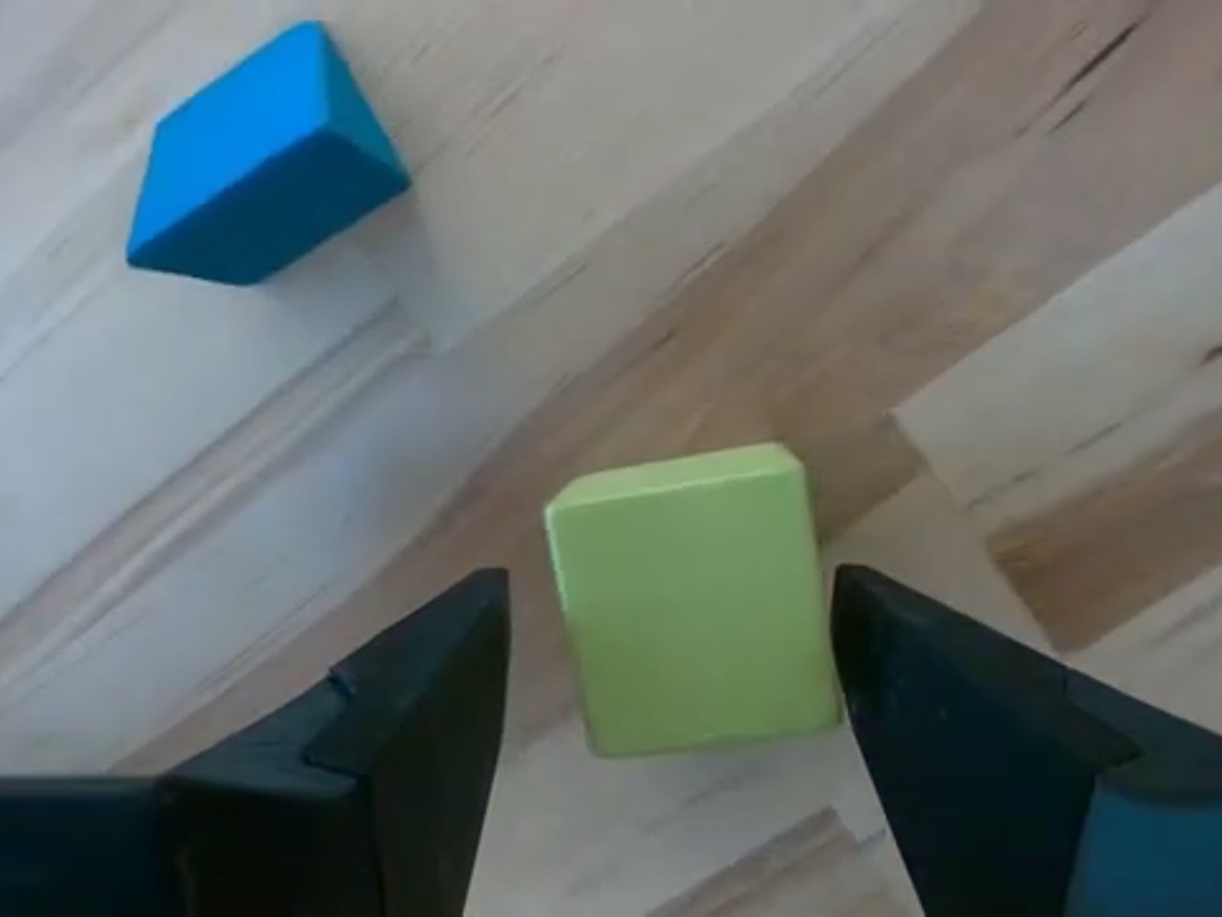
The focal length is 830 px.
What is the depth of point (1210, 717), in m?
0.116
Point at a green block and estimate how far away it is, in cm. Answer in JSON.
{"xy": [683, 536], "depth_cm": 9.3}
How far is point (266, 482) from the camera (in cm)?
12.8
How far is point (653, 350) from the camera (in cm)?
11.9
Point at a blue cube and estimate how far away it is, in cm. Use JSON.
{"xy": [276, 166], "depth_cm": 9.6}
